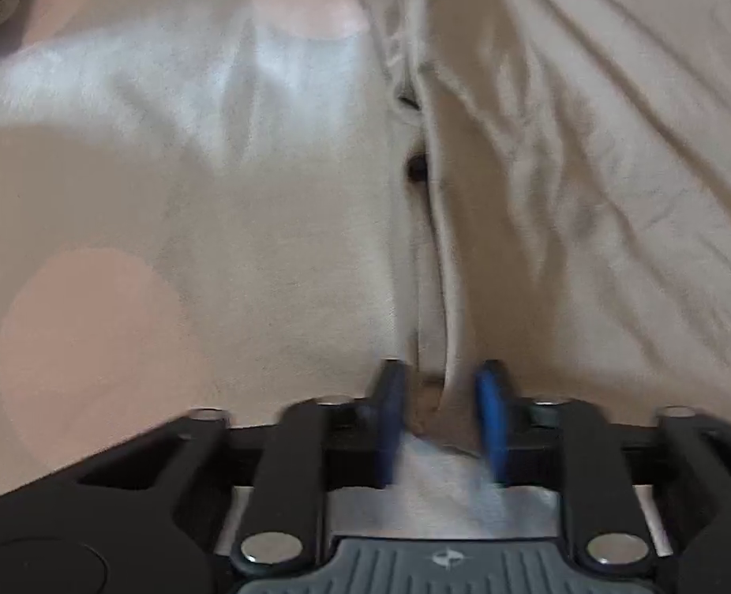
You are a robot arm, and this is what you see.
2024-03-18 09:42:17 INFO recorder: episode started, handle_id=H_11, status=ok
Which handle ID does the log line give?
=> H_11
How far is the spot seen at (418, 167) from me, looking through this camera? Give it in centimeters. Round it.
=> 19cm
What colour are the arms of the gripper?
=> The gripper's arms are black.
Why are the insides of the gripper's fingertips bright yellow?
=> They're blue, not yellow.
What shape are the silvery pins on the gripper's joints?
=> Round, like small discs
